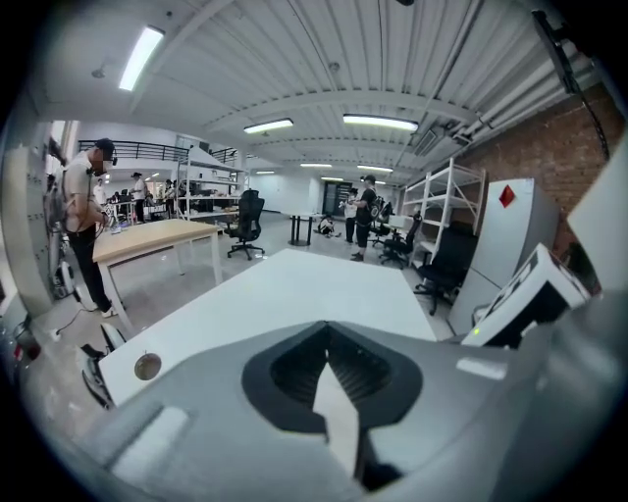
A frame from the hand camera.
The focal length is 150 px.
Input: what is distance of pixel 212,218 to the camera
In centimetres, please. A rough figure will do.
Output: I'd estimate 306 centimetres.
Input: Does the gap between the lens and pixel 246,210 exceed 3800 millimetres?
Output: no
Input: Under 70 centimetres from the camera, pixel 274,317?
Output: yes
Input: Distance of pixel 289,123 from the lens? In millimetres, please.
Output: I'd say 1997 millimetres.
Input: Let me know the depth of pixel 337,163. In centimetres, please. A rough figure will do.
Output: Roughly 419 centimetres from the viewpoint.
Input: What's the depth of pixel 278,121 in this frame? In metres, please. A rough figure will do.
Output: The depth is 1.97 metres.
